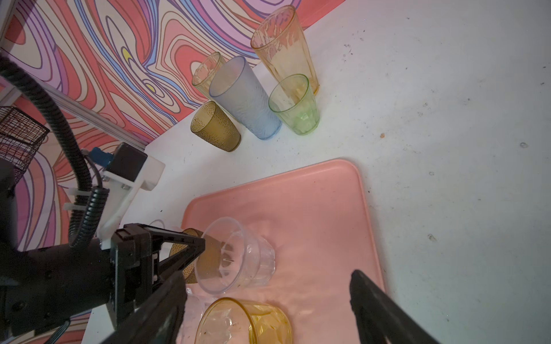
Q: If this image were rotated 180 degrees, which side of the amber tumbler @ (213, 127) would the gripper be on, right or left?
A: left
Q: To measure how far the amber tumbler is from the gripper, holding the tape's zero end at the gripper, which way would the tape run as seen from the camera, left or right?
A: left
